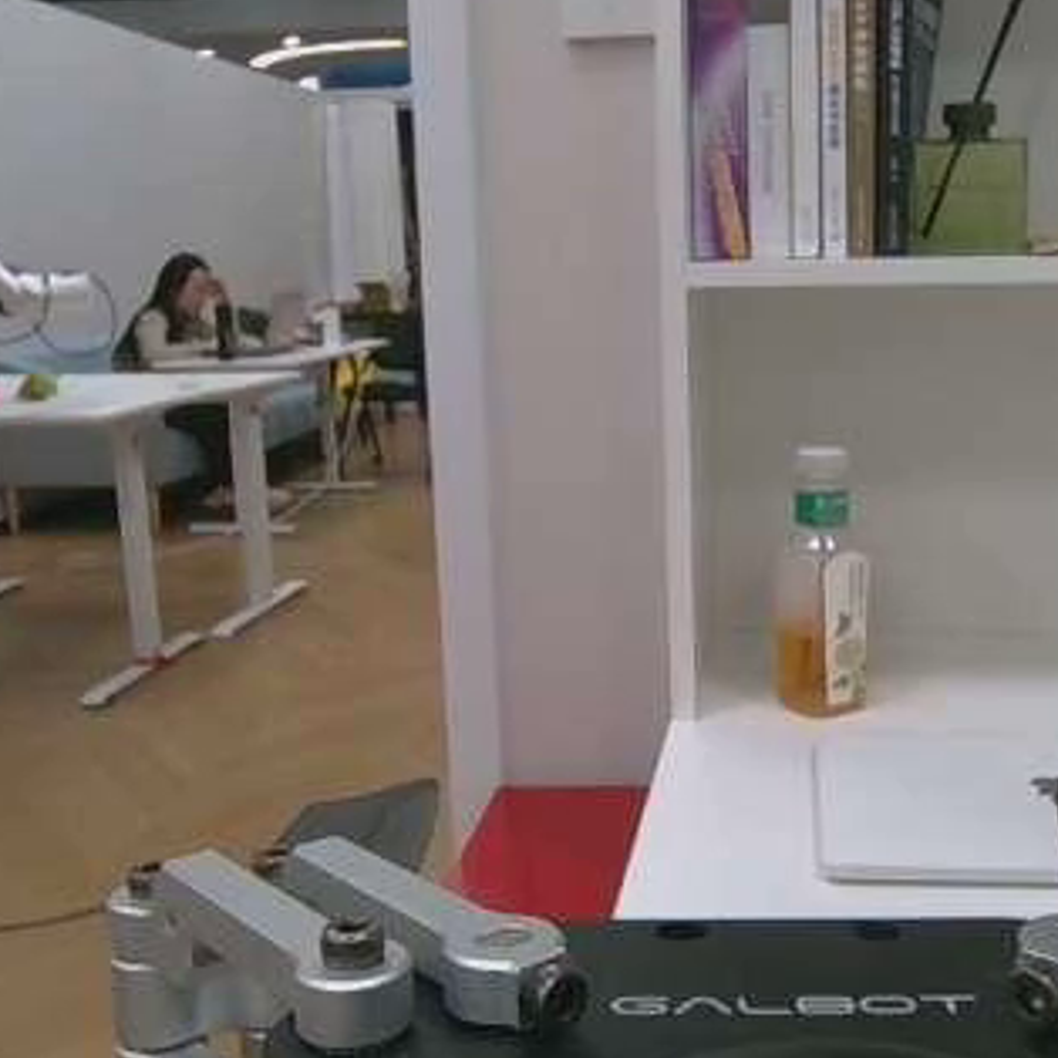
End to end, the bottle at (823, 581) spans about 20 cm.
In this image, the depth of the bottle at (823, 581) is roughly 99 cm.
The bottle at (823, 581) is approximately 7 cm in width.
